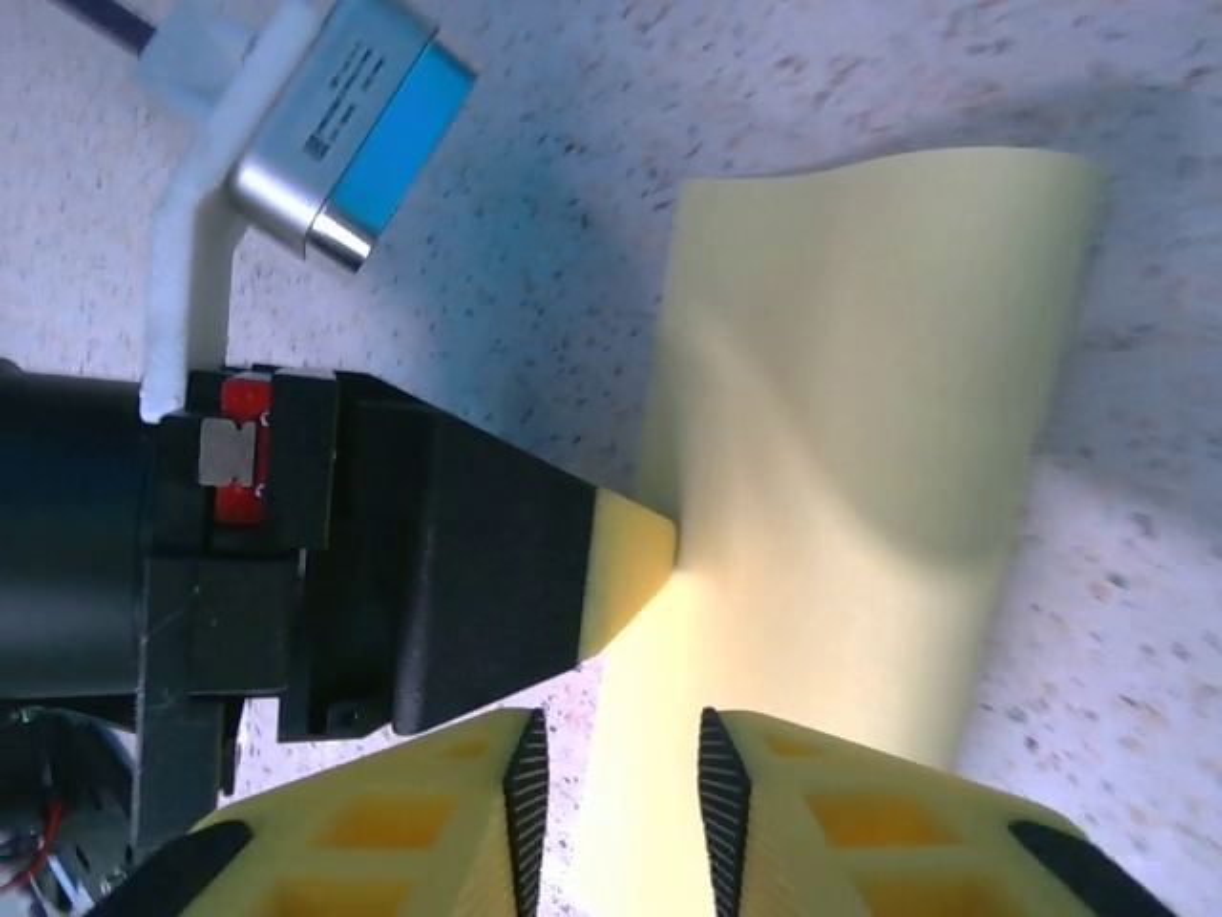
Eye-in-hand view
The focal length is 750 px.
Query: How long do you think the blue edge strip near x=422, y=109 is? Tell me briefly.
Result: That's around 3.1 cm.
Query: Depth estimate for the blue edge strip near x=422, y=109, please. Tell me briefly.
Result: Depth: 12.1 cm.
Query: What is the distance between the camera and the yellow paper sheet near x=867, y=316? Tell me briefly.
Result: That's 15.1 cm.
